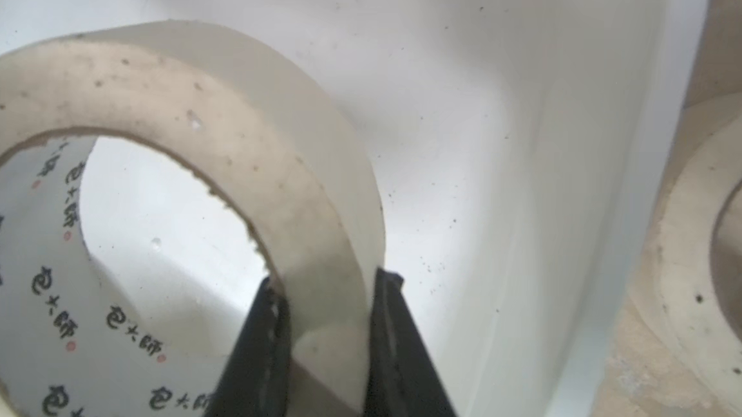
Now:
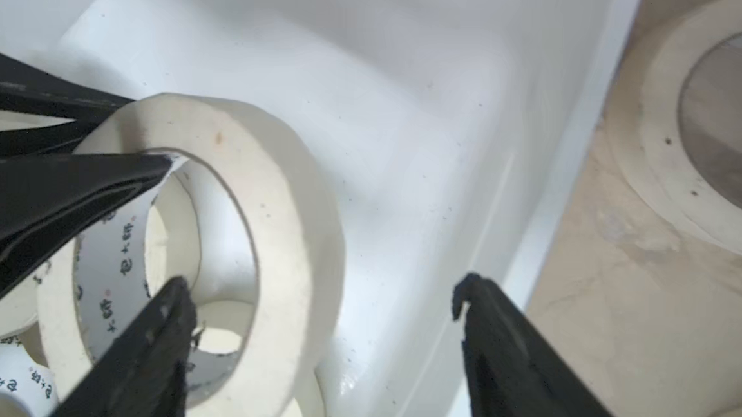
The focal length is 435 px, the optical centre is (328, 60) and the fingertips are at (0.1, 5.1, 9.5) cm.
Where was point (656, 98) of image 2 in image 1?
[681, 240]
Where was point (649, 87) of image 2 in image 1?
[672, 224]
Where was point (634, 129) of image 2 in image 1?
[653, 279]
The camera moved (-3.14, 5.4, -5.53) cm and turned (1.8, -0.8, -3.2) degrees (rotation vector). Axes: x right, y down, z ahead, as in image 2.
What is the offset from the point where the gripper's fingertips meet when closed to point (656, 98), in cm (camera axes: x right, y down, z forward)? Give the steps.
In image 1: (681, 240)
Lens distortion: small
With the camera's turn undone = (681, 240) rotated by (-1.8, 0.8, 3.2) degrees = (685, 279)
Parallax in y = 279 − 98 = 181 px
Pixels from centre = 279 − 60 = 219 px
Depth = (focal length × move down − pixels from centre × move ahead) / parallax = (435 × 5.4 − 219 × (-5.53)) / 181 = (2349 − (-1211.07)) / 181 = 3560.07 / 181 = 19.7 cm
Right of the camera = (x − centre x) × depth / focal length = (656 − 328) × 19.7 / 435 = 14.9 cm
Down from the camera = (y − centre y) × depth / focal length = (98 − 60) × 19.7 / 435 = 1.7 cm
Offset = (right, down, depth) − fingertips = (14.9, 1.7, 19.7) − (0.1, 5.1, 9.5) = (14.8, -3.4, 10.2) cm
Between the fingers? no
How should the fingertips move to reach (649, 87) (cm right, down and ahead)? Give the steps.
In image 1: (672, 224)
Lens distortion: small
With the camera's turn undone = (672, 224) rotated by (-1.8, 0.8, 3.2) degrees = (676, 261)
Parallax in y = 261 − 87 = 174 px
Pixels from centre = 261 − 60 = 201 px
Depth = (focal length × move down − pixels from centre × move ahead) / parallax = (435 × 5.4 − 201 × (-5.53)) / 174 = (2349 − (-1111.53)) / 174 = 3460.53 / 174 = 19.9 cm
Right of the camera = (x − centre x) × depth / focal length = (649 − 328) × 19.9 / 435 = 14.7 cm
Down from the camera = (y − centre y) × depth / focal length = (87 − 60) × 19.9 / 435 = 1.2 cm
Offset = (right, down, depth) − fingertips = (14.7, 1.2, 19.9) − (0.1, 5.1, 9.5) = (14.6, -3.9, 10.4) cm
Between the fingers? no
